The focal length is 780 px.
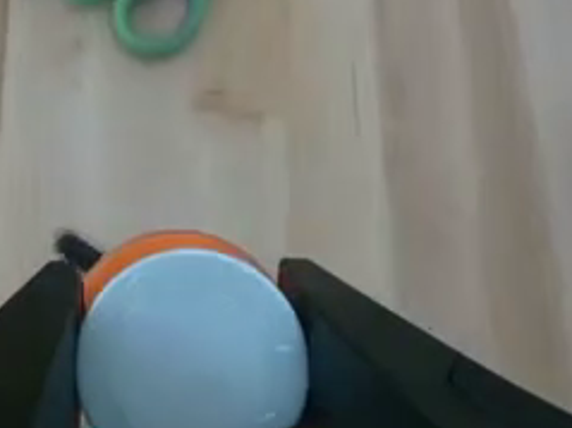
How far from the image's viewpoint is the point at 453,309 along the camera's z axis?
368mm

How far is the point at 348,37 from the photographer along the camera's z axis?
0.384 m

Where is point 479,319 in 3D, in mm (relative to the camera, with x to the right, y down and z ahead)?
(81, 45, 370)

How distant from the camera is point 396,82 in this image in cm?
38.6

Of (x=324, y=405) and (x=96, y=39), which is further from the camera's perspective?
(x=96, y=39)

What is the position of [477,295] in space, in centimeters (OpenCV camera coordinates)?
(8.1, 3.5, 37.3)

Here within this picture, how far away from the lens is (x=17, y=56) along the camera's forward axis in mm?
338

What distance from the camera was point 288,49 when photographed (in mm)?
375

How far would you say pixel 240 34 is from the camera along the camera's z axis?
370 millimetres

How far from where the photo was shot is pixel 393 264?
1.199 feet

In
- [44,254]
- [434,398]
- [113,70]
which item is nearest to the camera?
[434,398]

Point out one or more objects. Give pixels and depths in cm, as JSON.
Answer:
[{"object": "orange bottle", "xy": [190, 364], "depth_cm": 8.9}]

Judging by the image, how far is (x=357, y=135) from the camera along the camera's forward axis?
1.229 feet

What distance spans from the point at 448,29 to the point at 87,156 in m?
0.188

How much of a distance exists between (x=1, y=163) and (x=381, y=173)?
17.3 centimetres

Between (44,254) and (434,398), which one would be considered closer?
(434,398)

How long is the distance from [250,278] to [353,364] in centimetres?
1.6

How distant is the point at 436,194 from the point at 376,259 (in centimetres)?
4.3
